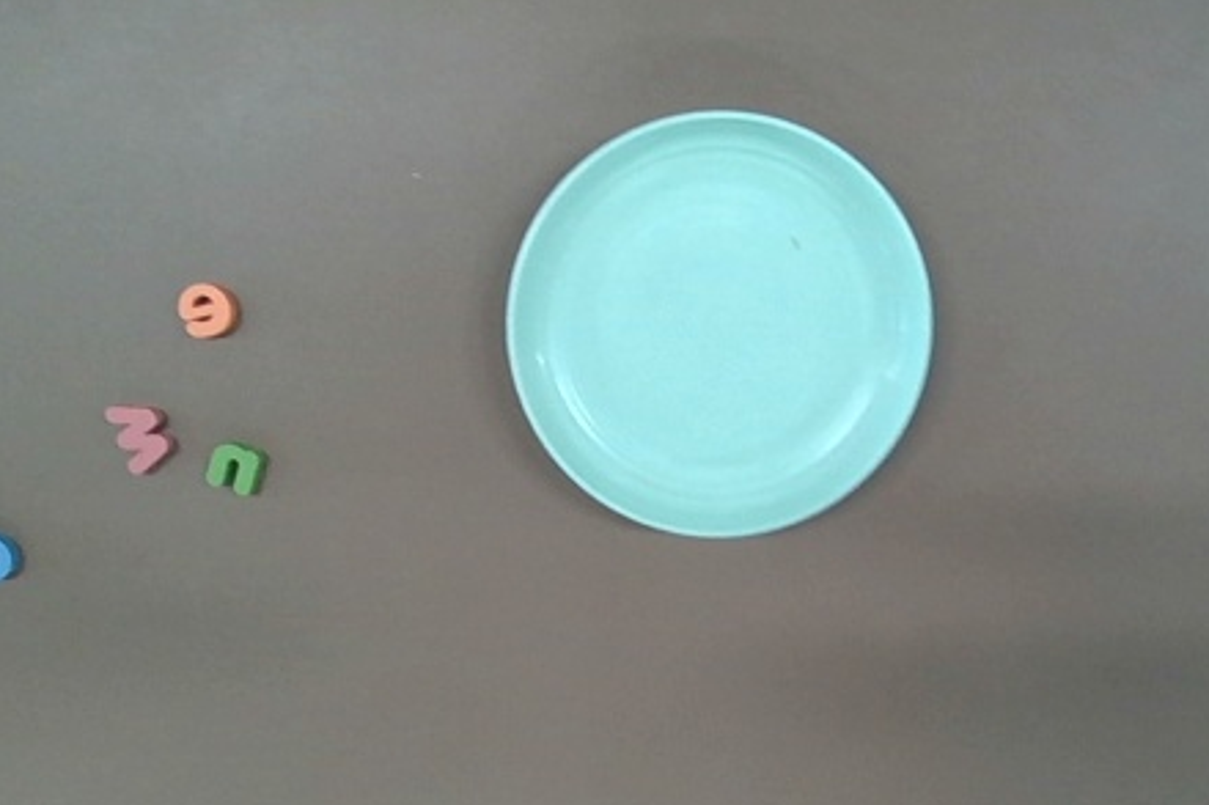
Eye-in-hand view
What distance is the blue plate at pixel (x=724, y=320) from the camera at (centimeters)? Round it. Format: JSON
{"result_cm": 52}

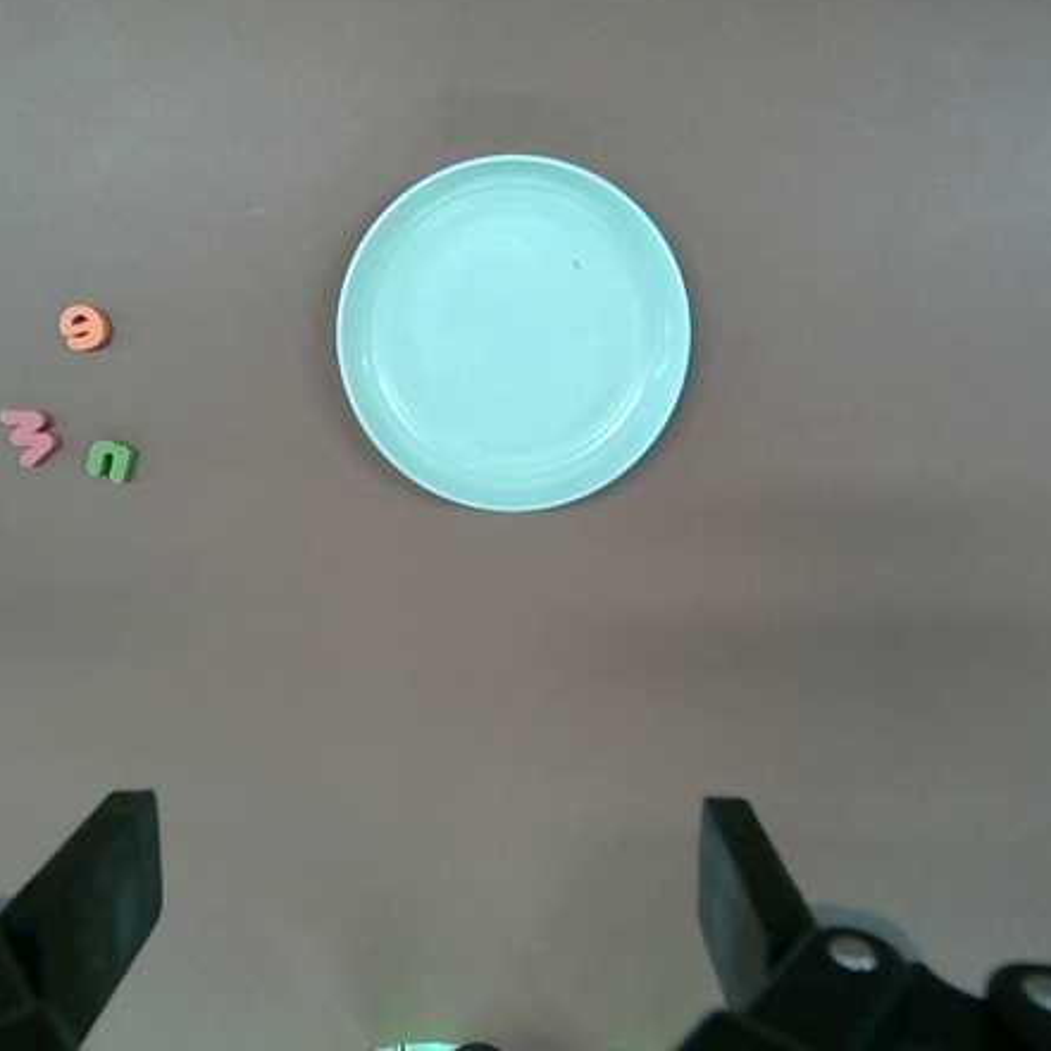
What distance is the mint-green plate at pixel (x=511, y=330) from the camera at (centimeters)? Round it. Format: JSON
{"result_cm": 54}

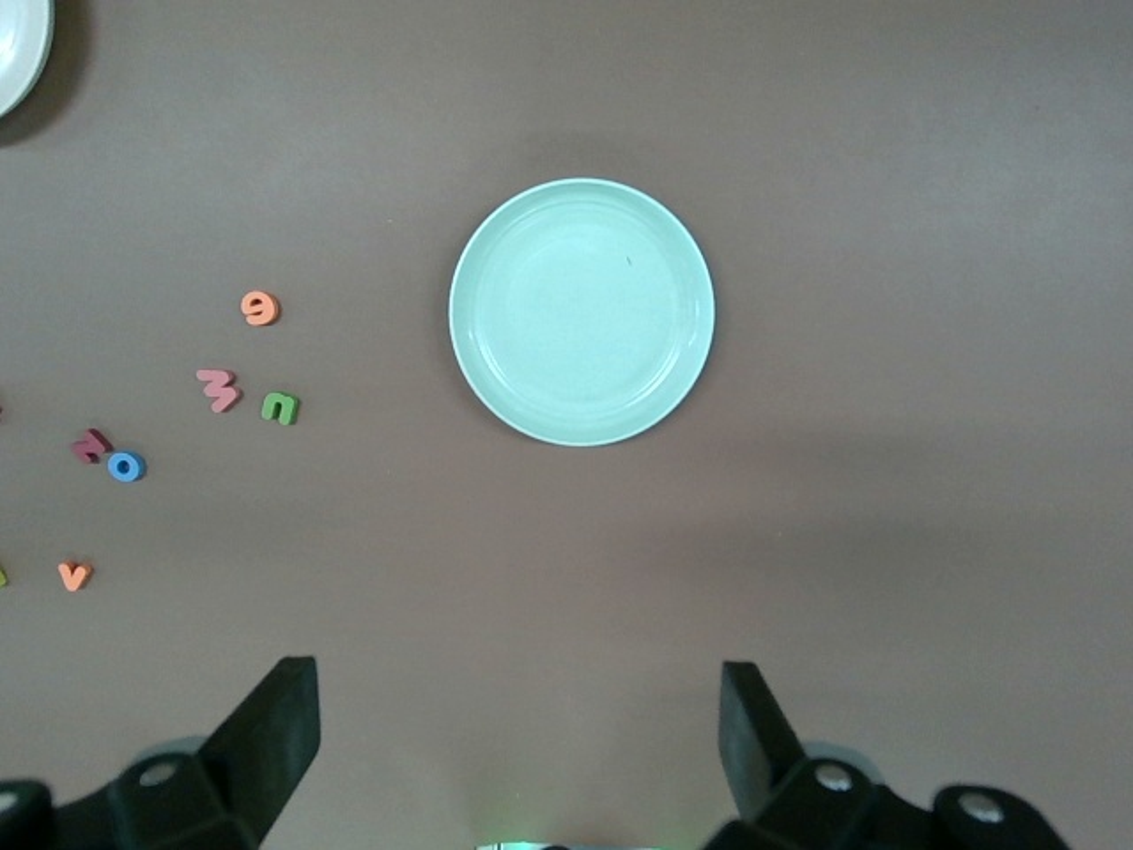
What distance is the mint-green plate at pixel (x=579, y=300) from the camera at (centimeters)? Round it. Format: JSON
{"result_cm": 53}

